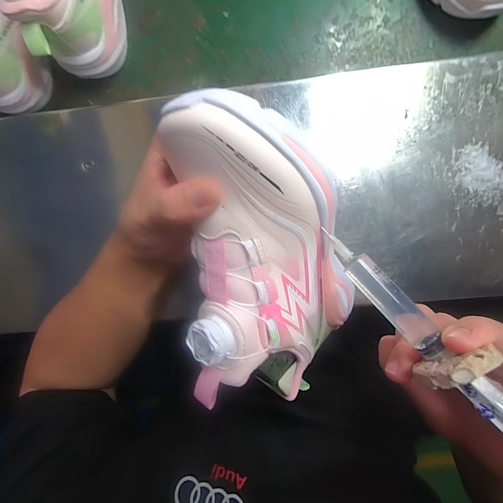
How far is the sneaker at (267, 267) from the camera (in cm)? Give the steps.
Opposite edges: (238, 92), (281, 396)
True size parallel to the image plane ≈ 21.8 cm
Size in the image = sqrt((281 - 238)^2 + (396 - 92)^2) = 307 px
Focal length ≈ 280 px
Distance = focal length * true size / size in the image = 280 * 21.8 / 307 = 19.9 cm
